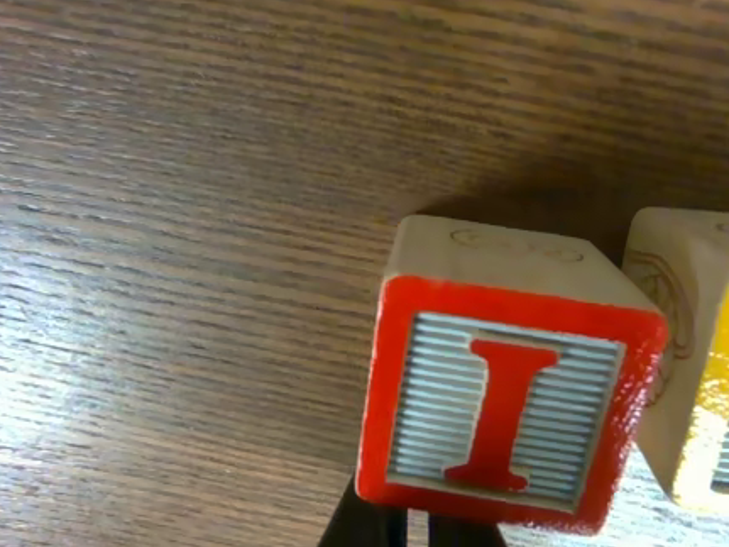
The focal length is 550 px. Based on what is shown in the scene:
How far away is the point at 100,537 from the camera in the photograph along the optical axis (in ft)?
0.377

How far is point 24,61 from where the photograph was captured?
87mm

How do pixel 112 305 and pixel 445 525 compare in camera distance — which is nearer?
pixel 445 525

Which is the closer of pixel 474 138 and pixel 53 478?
pixel 474 138

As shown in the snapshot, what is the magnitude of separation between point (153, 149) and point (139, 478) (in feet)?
0.209

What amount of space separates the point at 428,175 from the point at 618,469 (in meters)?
0.048

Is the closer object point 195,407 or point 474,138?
point 474,138

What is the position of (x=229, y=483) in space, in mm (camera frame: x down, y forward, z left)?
(40, 106, 26)

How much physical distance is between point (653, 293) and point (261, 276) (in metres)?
0.059

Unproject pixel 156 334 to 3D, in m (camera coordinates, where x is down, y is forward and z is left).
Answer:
(0.011, 0.098, 0.036)

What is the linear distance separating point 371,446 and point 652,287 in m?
0.043

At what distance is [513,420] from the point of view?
61 mm

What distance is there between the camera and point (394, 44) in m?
0.078

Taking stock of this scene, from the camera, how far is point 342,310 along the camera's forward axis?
0.092 m

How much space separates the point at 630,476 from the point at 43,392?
0.109m

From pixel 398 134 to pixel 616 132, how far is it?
0.104 feet

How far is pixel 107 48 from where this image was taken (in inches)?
3.33

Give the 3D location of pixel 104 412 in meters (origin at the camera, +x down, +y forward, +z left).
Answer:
(0.026, 0.105, 0.049)

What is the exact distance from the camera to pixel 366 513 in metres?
0.070

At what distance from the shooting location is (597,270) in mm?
68

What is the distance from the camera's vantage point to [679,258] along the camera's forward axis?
6.5 centimetres
